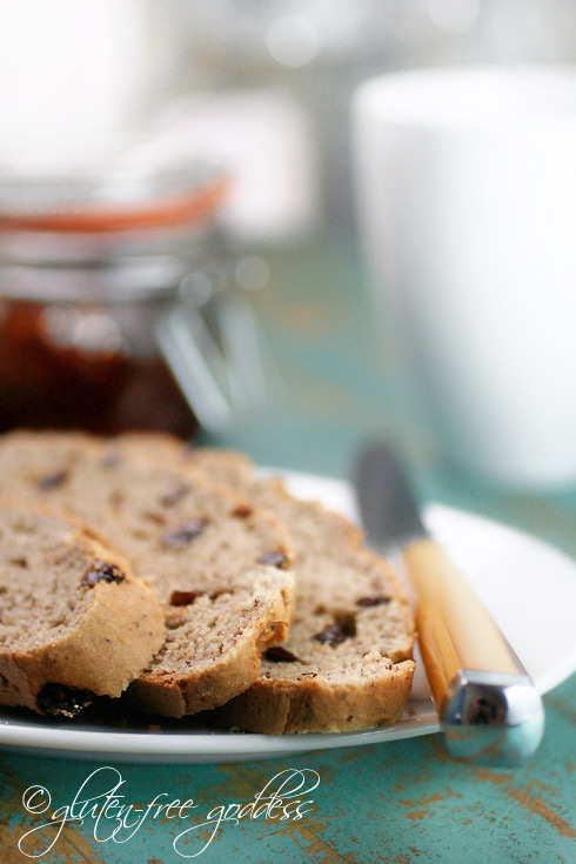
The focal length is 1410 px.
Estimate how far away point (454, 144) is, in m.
0.497
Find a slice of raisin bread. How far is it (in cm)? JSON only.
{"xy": [326, 622], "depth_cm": 40.5}
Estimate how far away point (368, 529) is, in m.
0.465
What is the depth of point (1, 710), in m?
0.366
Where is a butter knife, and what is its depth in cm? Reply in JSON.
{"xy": [450, 628], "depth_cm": 35.8}
